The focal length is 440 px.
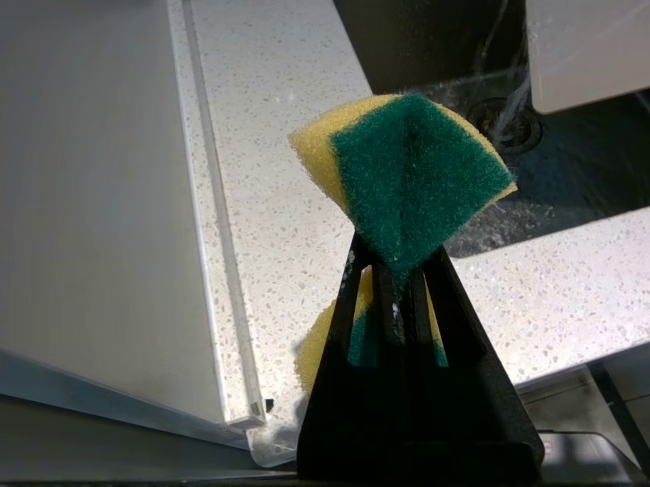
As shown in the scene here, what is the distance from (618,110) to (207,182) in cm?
68.5

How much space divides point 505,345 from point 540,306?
42 mm

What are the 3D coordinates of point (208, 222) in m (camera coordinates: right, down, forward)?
(-0.083, -0.015, 0.321)

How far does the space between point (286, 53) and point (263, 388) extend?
342mm

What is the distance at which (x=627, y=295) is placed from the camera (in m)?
0.31

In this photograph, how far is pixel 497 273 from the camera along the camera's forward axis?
0.33 meters

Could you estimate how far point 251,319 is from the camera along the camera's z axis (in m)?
0.33

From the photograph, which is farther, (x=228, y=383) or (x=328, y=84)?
(x=328, y=84)

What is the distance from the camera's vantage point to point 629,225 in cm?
33.2

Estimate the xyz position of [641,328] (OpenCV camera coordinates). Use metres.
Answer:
(0.223, 0.060, 0.296)

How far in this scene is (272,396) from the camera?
300 mm

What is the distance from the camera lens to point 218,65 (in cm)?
46.6

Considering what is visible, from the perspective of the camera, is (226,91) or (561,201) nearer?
(226,91)

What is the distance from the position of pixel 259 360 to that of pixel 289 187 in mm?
149

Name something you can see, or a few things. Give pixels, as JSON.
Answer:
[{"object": "yellow-and-green scrub sponge", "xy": [409, 182]}]

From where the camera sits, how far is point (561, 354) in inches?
11.54

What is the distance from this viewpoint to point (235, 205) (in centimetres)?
37.7

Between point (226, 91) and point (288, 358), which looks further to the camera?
point (226, 91)
